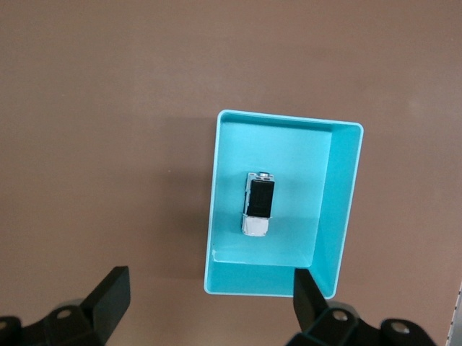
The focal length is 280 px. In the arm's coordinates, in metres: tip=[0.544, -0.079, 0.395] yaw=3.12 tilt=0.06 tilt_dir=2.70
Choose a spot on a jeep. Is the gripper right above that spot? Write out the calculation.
Jeep: at (258, 203)
Spot straight below the gripper: (214, 185)
Error right in the image ≈ 0.081 m
Error up in the image ≈ -0.046 m
Image right, in the arm's axes = (cos(yaw), sin(yaw)) = (cos(3.12), sin(3.12)) = (-1.000, 0.022)
Image up, in the arm's axes = (-sin(yaw), cos(yaw)) = (-0.022, -1.000)
Move = error right × image right + error up × image up = 0.081 × (-1.000, 0.022) + (-0.046) × (-0.022, -1.000) = (-0.080, 0.048) m
New position = tip + move = (0.544, -0.079) + (-0.080, 0.048) = (0.464, -0.031) m
Distance to move = √((-0.080)² + 0.048²) = 0.093 m
Lined up (within 0.02 m)? 0.093 ≥ 0.02, so no
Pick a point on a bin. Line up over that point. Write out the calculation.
Bin: at (338, 202)
Spot straight below the gripper: (214, 185)
Error right in the image ≈ 0.227 m
Error up in the image ≈ -0.044 m
Image right, in the arm's axes = (cos(yaw), sin(yaw)) = (cos(3.12), sin(3.12)) = (-1.000, 0.022)
Image up, in the arm's axes = (-sin(yaw), cos(yaw)) = (-0.022, -1.000)
Move = error right × image right + error up × image up = 0.227 × (-1.000, 0.022) + (-0.044) × (-0.022, -1.000) = (-0.226, 0.049) m
New position = tip + move = (0.544, -0.079) + (-0.226, 0.049) = (0.318, -0.030) m
Distance to move = √((-0.226)² + 0.049²) = 0.231 m
Lined up to begin with (within 0.02 m)? 0.231 ≥ 0.02, so no
